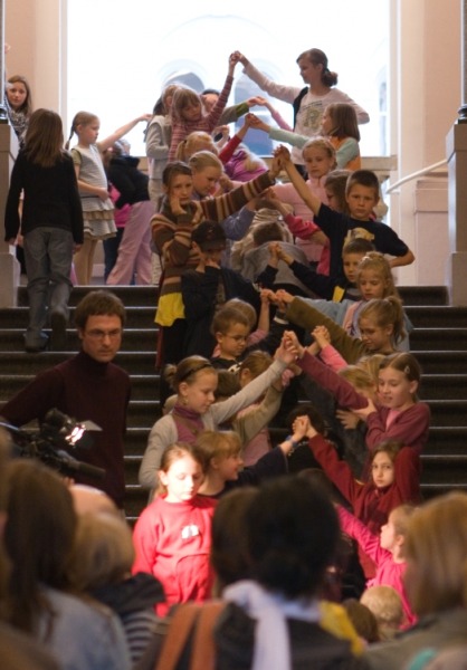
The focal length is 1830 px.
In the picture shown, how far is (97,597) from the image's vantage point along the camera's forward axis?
4.52m

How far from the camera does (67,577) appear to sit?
4293 mm

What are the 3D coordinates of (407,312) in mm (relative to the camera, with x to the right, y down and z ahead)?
(1134, -149, 11938)

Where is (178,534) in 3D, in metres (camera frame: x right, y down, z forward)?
(-0.22, 0.80, 7.37)

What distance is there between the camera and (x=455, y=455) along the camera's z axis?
10.1 meters

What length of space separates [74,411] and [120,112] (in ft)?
45.2

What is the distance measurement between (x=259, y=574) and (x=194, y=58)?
57.9 ft

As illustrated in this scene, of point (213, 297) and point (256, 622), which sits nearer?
point (256, 622)

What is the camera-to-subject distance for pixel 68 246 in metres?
11.2

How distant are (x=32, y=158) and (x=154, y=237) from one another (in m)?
1.13

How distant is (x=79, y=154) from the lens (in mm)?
13797

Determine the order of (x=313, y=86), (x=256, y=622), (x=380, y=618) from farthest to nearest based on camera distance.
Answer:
(x=313, y=86), (x=380, y=618), (x=256, y=622)

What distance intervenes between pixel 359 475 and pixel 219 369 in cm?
94

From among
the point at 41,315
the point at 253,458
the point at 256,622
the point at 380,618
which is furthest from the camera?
the point at 41,315

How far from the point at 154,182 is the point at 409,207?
4221 millimetres

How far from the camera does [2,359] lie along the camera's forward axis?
36.0ft

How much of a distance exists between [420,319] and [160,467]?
4528mm

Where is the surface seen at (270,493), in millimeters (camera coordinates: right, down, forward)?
(83, 349, 4039)

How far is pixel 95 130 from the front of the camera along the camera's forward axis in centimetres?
1354

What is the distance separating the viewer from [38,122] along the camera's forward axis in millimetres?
10906

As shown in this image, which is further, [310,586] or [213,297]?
[213,297]

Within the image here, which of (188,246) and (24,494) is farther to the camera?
(188,246)

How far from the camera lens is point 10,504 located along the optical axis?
162 inches
